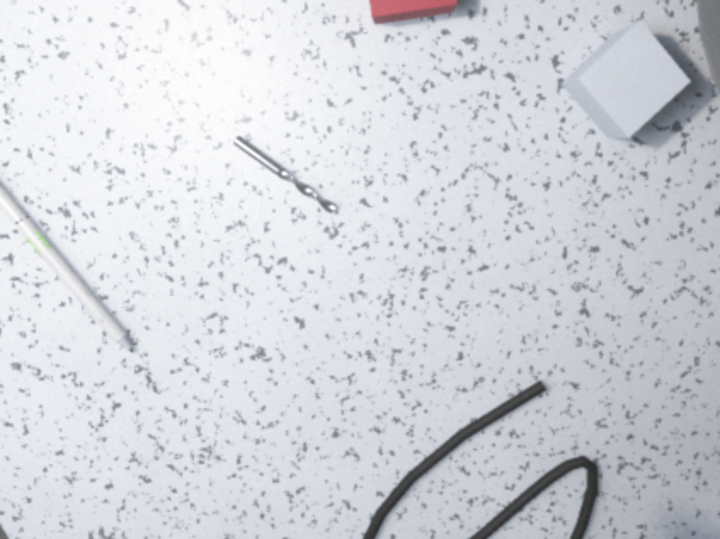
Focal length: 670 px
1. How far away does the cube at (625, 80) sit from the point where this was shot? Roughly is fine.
Somewhere near 11 inches.
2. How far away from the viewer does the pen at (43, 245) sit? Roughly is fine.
Approximately 14 inches.
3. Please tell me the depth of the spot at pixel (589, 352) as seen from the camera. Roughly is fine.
That's 14 inches.
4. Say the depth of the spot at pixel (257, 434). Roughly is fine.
Looks like 15 inches.
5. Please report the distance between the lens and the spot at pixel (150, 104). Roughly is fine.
Depth: 14 inches.
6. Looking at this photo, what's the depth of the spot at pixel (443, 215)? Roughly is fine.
The depth is 14 inches.
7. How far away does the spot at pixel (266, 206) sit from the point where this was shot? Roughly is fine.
14 inches or so.
